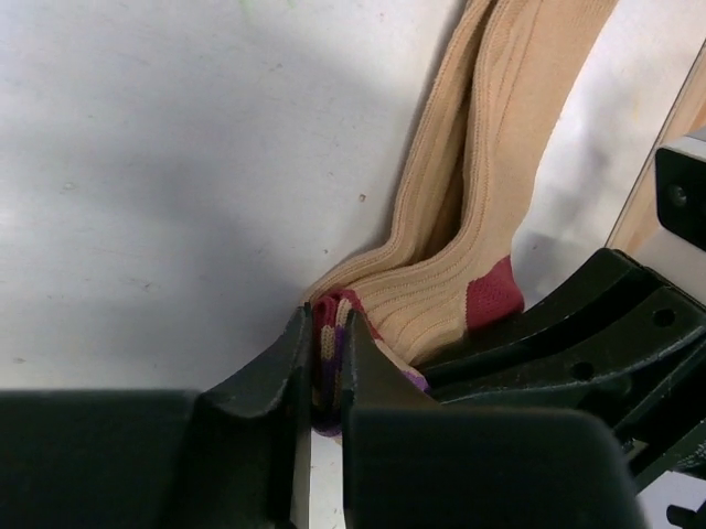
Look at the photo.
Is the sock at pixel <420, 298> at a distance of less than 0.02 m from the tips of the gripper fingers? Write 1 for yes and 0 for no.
0

